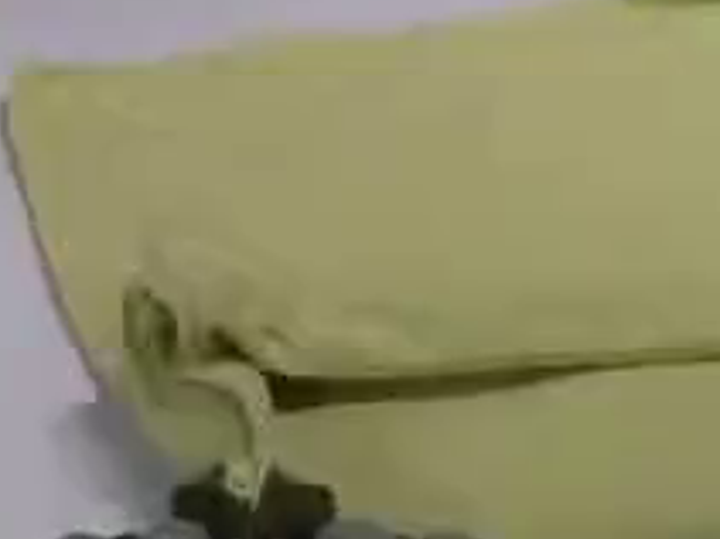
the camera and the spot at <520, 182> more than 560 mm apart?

no

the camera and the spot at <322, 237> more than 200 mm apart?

yes

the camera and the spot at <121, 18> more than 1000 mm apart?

no

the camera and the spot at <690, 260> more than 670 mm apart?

no

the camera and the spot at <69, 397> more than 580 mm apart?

no

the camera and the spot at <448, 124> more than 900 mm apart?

no

